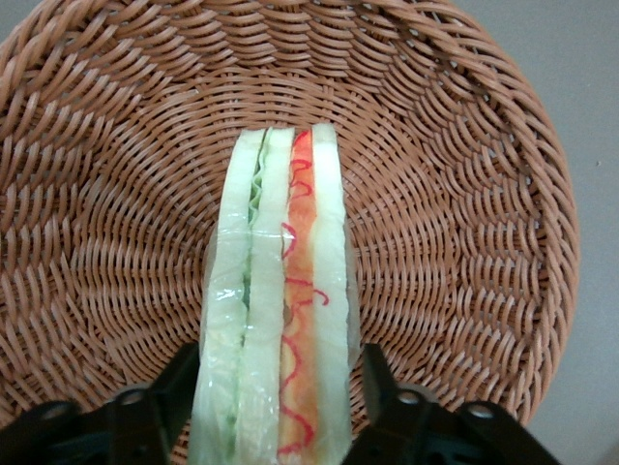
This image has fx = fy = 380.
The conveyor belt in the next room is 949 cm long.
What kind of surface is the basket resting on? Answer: A plain grey surface
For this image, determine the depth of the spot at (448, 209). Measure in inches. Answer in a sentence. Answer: The camera's distance to the spot at (448, 209) comes out to 8.2 in.
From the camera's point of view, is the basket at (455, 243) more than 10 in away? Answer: No.
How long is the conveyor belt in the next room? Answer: 949 cm
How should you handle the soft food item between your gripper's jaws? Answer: Grip it gently by its sides so that you don't squash it or tear the clear wrapping.
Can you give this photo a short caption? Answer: Wrapped sandwich in a wicker basket
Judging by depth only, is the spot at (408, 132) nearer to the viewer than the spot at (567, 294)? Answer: No.
